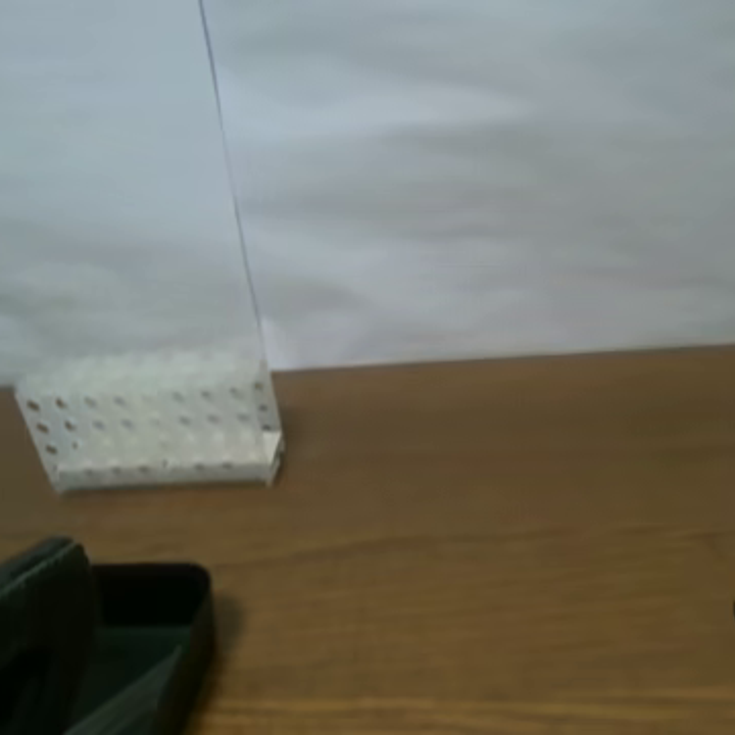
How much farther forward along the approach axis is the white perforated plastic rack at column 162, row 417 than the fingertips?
About 30.7cm

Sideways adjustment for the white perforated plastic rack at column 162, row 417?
Left by 20.9cm

